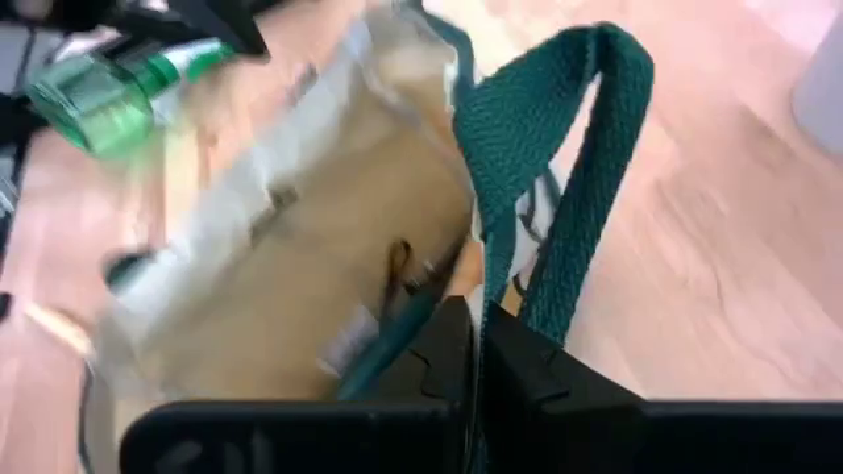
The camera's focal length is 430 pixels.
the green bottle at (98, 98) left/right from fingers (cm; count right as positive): -29.9
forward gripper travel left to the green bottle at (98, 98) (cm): 29.8
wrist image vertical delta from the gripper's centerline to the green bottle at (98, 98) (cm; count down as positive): -4.3
